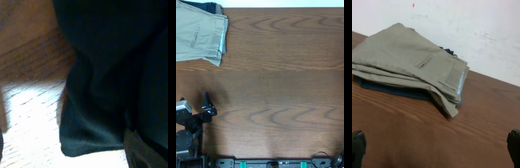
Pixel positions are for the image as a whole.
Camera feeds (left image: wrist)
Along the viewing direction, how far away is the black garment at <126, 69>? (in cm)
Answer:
9
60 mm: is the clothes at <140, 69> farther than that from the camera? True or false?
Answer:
True.
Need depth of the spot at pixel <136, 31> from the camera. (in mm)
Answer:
83
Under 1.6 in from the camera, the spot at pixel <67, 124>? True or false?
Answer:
False.
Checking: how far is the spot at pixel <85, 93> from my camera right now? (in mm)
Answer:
91
